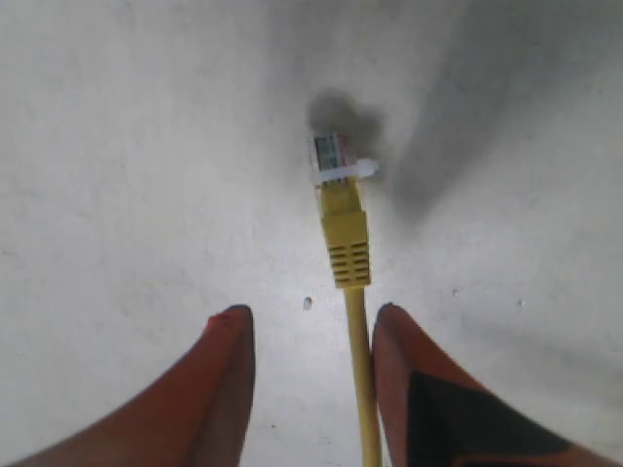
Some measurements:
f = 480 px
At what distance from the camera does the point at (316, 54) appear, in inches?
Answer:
The camera is 4.5in from the point at (316, 54).
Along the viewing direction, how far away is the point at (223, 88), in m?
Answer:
The point at (223, 88) sits about 0.122m away.
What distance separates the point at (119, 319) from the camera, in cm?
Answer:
I'd estimate 17.6cm.
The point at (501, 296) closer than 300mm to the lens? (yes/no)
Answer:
yes
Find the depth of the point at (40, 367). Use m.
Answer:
0.202m.
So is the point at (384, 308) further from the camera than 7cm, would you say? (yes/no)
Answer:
yes
